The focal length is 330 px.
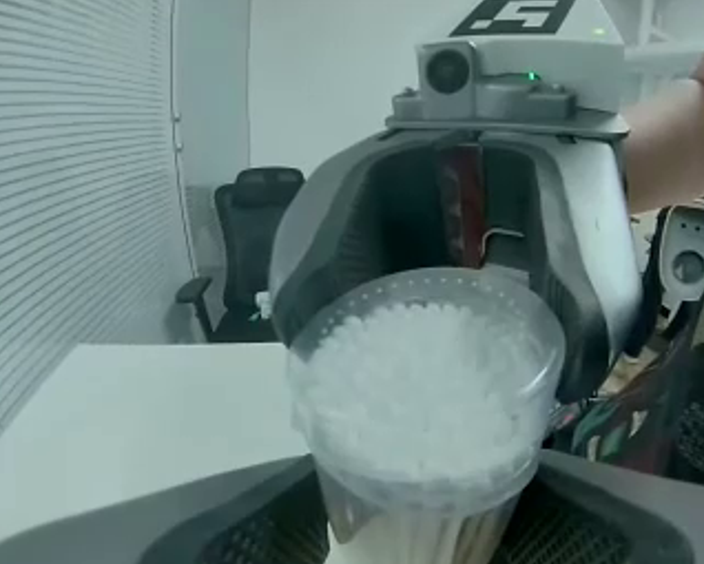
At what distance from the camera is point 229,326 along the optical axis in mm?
1276

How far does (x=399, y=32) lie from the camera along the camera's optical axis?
1960mm

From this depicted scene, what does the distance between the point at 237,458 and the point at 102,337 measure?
58.7 cm

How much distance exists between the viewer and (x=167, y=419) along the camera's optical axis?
453mm

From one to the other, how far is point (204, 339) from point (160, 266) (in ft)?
1.39

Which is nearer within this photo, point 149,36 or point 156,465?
point 156,465

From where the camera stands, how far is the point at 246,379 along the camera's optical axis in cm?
53.6

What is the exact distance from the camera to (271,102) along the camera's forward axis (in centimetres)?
203.2

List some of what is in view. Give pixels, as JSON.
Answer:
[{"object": "clear lid", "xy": [426, 381]}]

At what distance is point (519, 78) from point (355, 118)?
2.29m

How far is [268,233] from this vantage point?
58.47 inches

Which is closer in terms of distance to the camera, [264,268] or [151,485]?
[151,485]

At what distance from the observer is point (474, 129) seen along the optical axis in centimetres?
12.3

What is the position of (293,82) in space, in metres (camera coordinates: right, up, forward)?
(-0.405, 1.278, 2.005)

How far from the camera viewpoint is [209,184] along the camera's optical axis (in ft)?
4.76

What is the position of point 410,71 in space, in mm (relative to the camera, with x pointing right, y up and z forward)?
(364, 1458, 2077)

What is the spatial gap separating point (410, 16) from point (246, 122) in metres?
1.31

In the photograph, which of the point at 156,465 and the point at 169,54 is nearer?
the point at 156,465
